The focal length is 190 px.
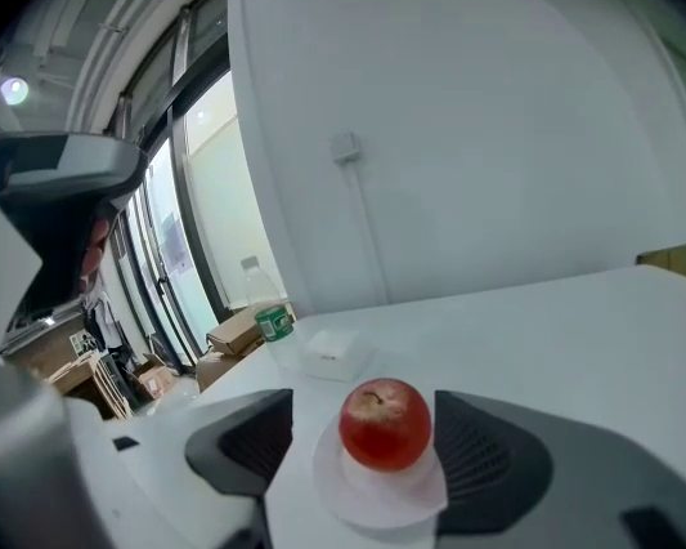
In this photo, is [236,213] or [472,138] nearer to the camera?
[472,138]

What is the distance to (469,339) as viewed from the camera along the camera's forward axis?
0.279 metres

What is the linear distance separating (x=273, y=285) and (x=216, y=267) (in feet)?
4.096

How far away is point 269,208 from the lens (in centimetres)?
67.1

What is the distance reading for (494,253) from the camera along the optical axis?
0.484 m

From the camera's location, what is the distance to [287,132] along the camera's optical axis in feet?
1.962

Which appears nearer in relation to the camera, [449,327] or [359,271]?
[449,327]

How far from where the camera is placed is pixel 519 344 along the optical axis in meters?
0.217

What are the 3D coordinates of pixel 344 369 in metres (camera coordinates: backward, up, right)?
(-0.272, -0.142, 0.000)

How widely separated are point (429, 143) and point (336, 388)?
64.4 cm

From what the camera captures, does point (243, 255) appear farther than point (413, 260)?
Yes

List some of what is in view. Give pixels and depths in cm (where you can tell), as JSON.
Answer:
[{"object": "small white plate", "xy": [386, 500]}, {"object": "red apple", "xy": [386, 422]}, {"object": "small white box", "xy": [328, 347], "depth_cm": 29.4}, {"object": "clear water bottle", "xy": [272, 316]}]

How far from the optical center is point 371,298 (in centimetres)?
65.5

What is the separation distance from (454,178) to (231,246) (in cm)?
130.5

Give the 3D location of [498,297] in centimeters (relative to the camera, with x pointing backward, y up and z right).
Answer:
(-36.9, -4.6, 36.0)

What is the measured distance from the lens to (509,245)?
18.24 inches

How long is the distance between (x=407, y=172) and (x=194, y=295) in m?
1.765

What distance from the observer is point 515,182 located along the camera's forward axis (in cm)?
41.6
